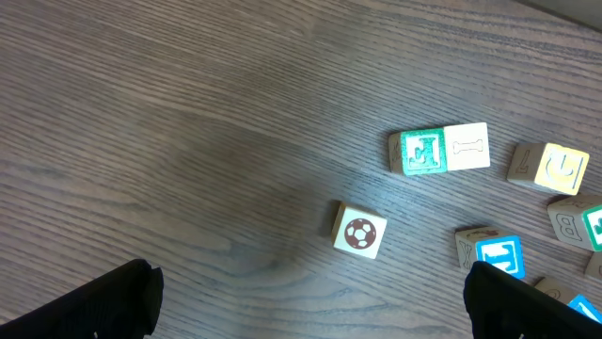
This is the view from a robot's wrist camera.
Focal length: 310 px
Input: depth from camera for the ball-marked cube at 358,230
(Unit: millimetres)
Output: 211 mm
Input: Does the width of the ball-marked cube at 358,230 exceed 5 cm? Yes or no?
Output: no
